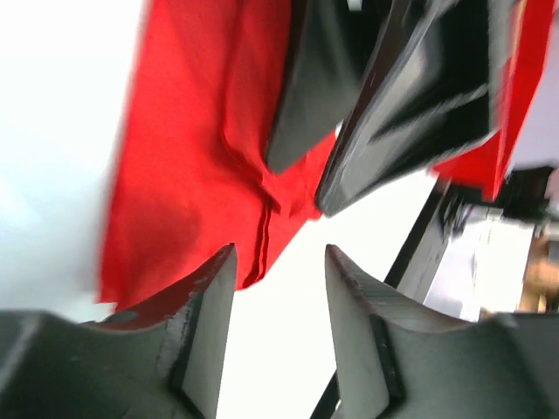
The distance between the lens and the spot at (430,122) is 6 inches.
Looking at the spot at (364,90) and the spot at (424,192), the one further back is the spot at (424,192).
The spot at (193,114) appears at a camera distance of 5 inches.
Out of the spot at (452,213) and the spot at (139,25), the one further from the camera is the spot at (452,213).
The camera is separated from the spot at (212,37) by 5 inches.
